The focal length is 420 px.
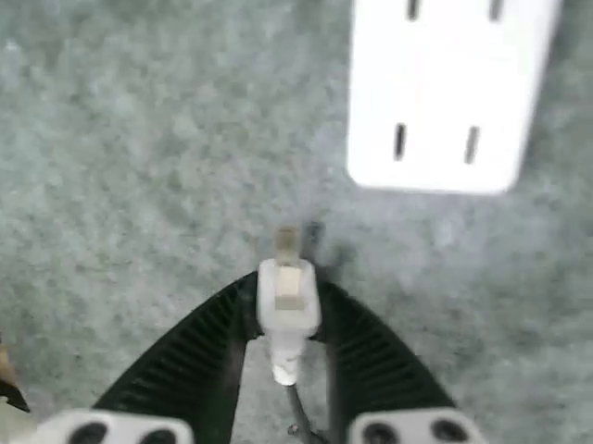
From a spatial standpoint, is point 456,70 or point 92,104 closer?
point 456,70

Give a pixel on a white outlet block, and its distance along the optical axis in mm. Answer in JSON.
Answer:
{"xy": [445, 92], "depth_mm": 75}

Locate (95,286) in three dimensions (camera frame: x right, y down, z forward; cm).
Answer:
(-7.1, 2.2, 14.2)

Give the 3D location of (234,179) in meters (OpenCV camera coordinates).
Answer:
(-0.018, -0.011, 0.111)

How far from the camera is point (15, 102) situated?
0.367 feet

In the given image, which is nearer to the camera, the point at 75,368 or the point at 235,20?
the point at 235,20

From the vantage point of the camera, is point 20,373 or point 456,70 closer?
point 456,70

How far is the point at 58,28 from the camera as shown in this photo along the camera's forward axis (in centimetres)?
9.9

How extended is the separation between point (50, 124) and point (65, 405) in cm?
13.5

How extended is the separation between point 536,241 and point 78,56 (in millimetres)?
121

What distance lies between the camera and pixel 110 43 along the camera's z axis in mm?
98

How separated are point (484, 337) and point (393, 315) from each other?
0.026 m

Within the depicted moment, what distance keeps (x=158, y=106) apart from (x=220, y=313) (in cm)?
5.5

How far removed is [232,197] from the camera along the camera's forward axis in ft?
0.373

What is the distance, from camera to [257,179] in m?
0.109

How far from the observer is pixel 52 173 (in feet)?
0.398

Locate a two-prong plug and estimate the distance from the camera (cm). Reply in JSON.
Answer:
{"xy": [289, 278], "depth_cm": 11.2}

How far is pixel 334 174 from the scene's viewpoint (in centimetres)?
10.4

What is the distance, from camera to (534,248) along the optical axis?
0.343ft
